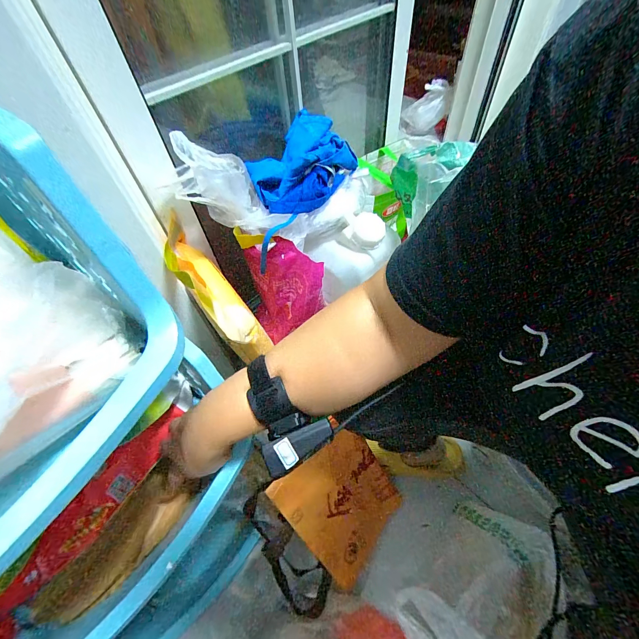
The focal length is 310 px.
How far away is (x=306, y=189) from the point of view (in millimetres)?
583

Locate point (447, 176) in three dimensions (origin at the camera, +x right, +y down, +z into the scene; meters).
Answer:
(0.201, -0.225, 0.495)

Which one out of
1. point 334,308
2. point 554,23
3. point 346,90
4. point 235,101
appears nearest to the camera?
point 334,308

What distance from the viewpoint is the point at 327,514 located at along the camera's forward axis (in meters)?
0.552

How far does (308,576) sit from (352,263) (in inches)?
22.15

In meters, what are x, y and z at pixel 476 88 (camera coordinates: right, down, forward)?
(0.648, -0.955, 1.301)

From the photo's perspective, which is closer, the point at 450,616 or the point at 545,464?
the point at 450,616

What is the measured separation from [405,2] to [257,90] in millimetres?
398

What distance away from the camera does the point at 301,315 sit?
654 millimetres

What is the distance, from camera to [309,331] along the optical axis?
31.1cm

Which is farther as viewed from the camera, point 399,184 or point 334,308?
point 399,184

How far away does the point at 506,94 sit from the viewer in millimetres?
1202

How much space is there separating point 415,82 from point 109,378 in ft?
4.942

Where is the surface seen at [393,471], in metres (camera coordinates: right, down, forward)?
(0.154, 0.314, 0.652)

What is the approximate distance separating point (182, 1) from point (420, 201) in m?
0.535

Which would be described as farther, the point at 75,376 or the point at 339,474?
the point at 339,474

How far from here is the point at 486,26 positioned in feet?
3.826

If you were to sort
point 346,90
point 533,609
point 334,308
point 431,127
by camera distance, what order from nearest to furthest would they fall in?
point 334,308
point 533,609
point 346,90
point 431,127

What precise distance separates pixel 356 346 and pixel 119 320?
0.196m

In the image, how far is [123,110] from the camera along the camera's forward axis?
0.428 metres

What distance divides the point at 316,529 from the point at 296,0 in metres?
0.838

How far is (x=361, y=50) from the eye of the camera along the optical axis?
67.9cm

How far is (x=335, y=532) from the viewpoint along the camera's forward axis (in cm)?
55.8
